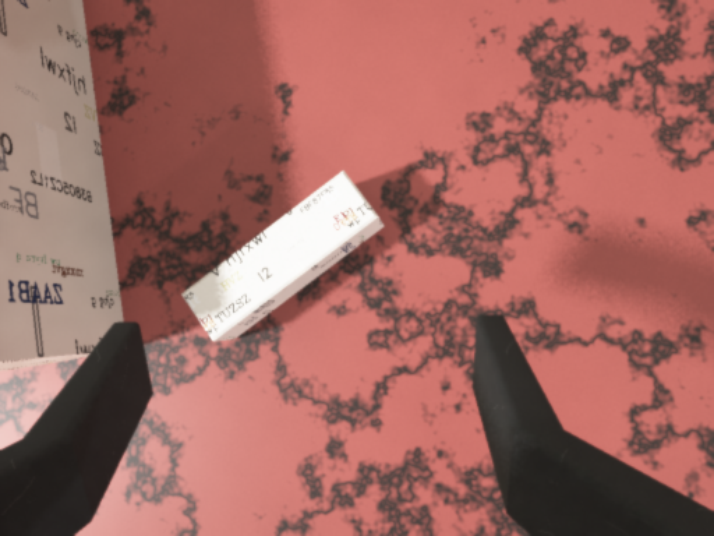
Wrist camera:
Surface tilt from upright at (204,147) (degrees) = 90
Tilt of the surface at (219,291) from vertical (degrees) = 90
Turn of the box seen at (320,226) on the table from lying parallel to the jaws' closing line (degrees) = 35
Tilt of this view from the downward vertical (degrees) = 9
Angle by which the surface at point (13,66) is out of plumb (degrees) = 0
